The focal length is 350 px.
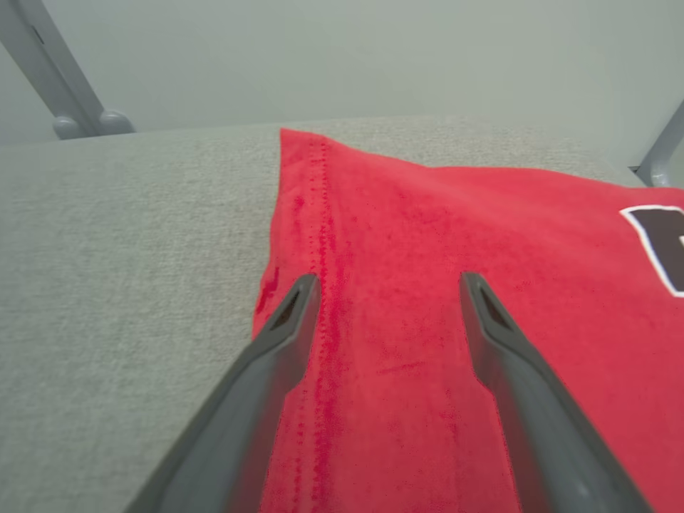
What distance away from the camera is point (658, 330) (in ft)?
0.39

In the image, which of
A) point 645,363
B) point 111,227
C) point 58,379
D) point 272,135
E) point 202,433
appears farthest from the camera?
point 272,135

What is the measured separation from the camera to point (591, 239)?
0.14 meters

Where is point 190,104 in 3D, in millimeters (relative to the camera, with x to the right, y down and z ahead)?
(-221, -224, 537)

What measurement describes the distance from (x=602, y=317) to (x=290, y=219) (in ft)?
0.41

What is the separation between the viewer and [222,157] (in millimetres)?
247

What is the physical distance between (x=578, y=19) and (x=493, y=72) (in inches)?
5.10

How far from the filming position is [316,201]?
5.78 inches

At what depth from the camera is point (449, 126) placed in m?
0.27

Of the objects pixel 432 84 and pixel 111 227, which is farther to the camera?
pixel 432 84

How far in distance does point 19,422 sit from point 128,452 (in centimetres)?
4.7

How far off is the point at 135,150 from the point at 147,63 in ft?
1.03

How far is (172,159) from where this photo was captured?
249 mm

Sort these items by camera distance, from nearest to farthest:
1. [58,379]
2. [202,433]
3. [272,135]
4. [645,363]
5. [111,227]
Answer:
[202,433]
[645,363]
[58,379]
[111,227]
[272,135]

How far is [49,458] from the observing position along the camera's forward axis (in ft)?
0.42

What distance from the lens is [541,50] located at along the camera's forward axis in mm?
487

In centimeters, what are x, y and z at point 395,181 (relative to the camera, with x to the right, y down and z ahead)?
(2.4, -3.3, 15.4)

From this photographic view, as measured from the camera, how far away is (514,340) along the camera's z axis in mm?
79

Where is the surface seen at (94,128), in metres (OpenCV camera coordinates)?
(-0.372, -0.193, 0.558)

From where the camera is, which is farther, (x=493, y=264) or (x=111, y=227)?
(x=111, y=227)

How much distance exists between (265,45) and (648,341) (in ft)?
1.71

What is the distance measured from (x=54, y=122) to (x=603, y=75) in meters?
0.85

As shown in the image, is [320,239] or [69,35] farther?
[69,35]
